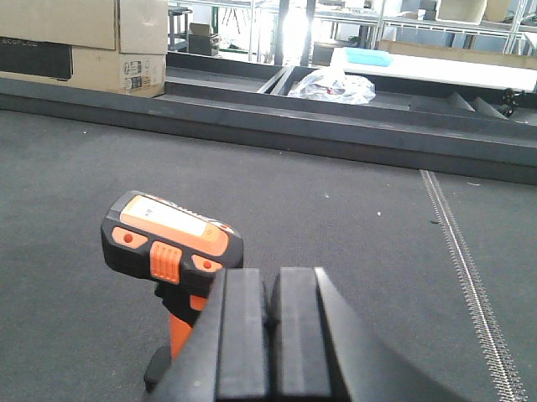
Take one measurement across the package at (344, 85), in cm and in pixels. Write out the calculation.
Actual size ~ 28.1 cm
Endpoints: (301, 80), (374, 89)
Size in pixels = sqrt((374 - 301)**2 + (89 - 80)**2) = 74 px
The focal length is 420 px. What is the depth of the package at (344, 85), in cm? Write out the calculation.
Distance = focal length * actual size / size in pixels = 420 * 28.1 / 74 = 159.5 cm
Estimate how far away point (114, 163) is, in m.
0.794
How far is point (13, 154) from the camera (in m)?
0.795
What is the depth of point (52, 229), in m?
0.594
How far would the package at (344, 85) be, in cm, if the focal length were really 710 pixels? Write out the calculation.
Distance = focal length * actual size / size in pixels = 710 * 28.1 / 74 = 269.6 cm
